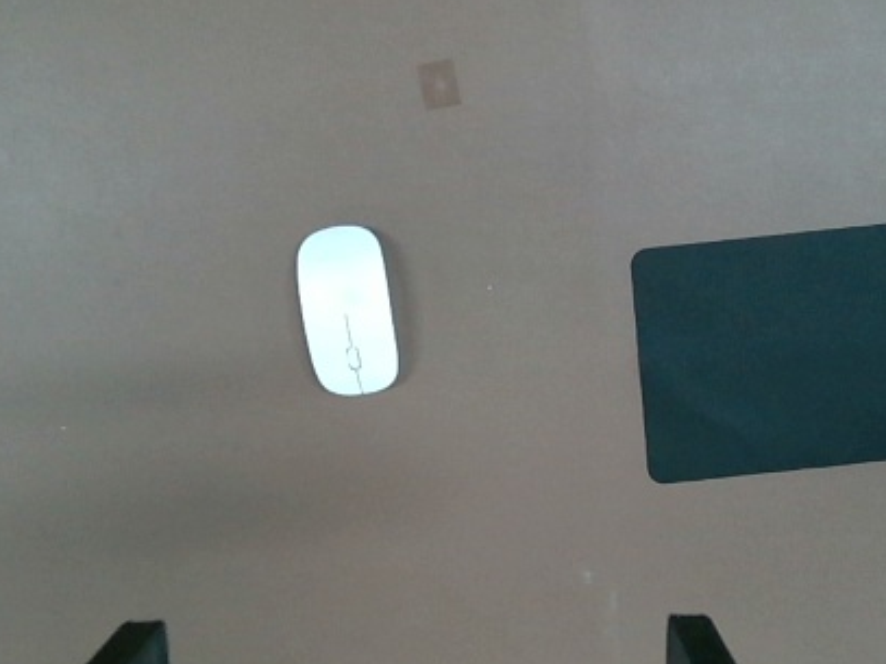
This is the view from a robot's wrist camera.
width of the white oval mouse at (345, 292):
6 centimetres.
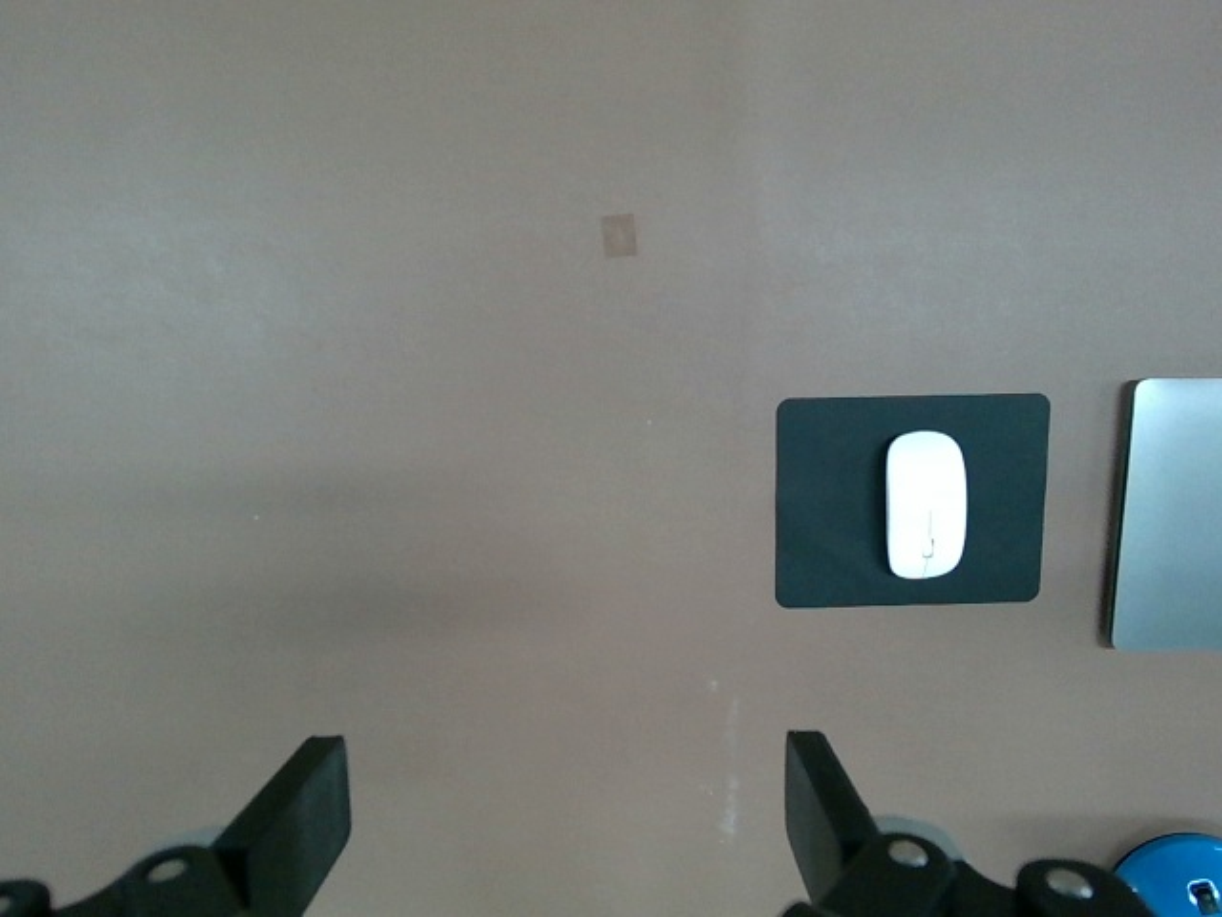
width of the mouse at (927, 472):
6 centimetres.
